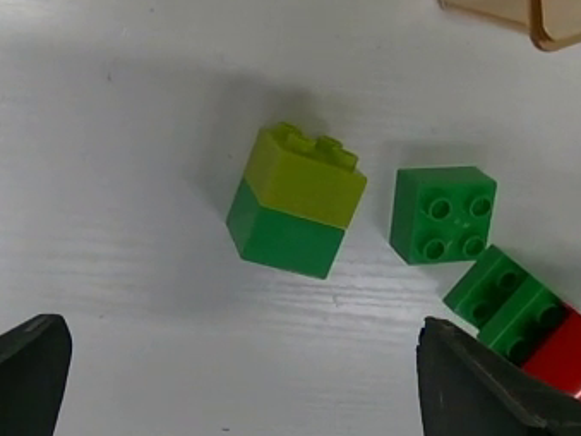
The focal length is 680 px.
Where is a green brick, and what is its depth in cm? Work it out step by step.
Location: (278, 239)
Opposite edges: (230, 213), (331, 263)
Span in pixels = √((331 - 230)² + (263 - 213)²) = 113 px
Real span ≈ 4.0 cm
Distance from the camera = focal length · real span / span in pixels = 680 · 4.0 / 113 = 24.1 cm
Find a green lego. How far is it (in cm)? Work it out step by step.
Location: (441, 217)
Opposite edges: (393, 215), (491, 215)
Span in pixels = 491 - 393 = 98 px
Real span ≈ 3.5 cm
Distance from the camera = focal length · real span / span in pixels = 680 · 3.5 / 98 = 24.3 cm
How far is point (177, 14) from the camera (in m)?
0.216
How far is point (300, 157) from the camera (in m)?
0.212
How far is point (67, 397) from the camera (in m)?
0.268
